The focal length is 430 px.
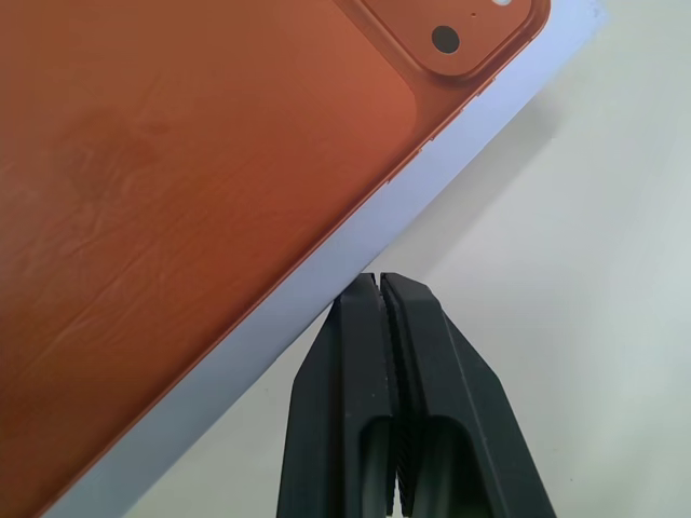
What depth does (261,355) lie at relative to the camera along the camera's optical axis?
0.079 meters

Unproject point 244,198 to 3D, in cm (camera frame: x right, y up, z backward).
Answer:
(-2.0, 1.3, -9.0)

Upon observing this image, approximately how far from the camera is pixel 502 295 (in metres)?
0.141

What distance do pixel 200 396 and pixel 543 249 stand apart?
12.3 centimetres

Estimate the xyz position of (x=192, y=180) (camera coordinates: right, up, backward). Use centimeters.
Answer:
(-3.1, 1.6, -8.9)

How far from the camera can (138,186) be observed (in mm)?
87

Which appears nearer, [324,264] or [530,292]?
[324,264]

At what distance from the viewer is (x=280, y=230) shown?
0.091 meters

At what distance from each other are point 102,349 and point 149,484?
2.7 cm

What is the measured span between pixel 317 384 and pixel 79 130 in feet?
0.231

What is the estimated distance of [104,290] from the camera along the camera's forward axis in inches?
3.28

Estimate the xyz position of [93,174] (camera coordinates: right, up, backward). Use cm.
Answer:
(-5.0, 1.7, -8.5)

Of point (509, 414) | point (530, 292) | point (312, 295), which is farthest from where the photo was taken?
point (530, 292)

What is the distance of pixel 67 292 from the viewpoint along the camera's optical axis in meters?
0.082

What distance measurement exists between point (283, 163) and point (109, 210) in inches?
1.44

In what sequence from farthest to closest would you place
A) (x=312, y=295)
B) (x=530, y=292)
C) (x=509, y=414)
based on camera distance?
(x=530, y=292) > (x=312, y=295) > (x=509, y=414)

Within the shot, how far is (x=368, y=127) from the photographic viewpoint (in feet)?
0.321

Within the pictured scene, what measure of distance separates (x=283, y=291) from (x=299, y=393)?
0.021 m

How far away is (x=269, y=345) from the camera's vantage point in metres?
0.080

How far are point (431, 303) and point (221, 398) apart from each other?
0.042m

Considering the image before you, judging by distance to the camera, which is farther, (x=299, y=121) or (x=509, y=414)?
(x=299, y=121)

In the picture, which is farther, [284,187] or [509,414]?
[284,187]

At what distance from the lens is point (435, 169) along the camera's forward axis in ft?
0.293
